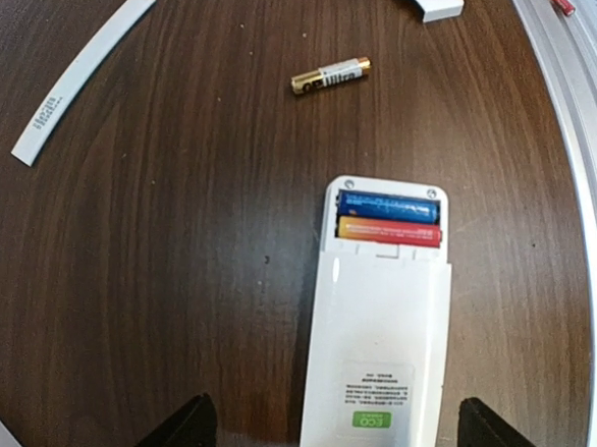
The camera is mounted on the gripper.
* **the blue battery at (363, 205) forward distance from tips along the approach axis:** 71 millimeters
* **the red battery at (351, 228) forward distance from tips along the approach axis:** 66 millimeters
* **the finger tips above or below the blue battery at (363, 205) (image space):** below
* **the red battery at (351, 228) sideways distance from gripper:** 6 millimeters to the right
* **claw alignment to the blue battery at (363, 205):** 10 millimeters to the right; 43 millimeters up
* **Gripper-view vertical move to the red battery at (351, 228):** up
